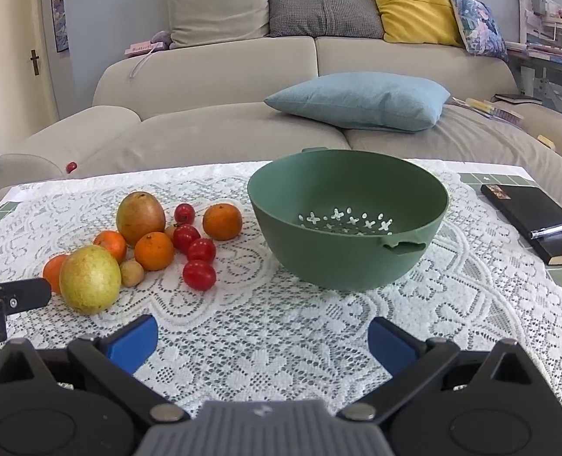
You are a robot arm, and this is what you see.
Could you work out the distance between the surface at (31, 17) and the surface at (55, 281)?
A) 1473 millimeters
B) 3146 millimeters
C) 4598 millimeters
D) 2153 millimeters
B

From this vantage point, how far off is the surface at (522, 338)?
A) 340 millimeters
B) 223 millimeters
B

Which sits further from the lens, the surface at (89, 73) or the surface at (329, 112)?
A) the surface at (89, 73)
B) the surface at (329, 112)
A

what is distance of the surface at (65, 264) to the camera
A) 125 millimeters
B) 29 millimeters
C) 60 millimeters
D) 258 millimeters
D

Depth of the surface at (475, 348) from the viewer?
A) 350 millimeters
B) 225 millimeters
B

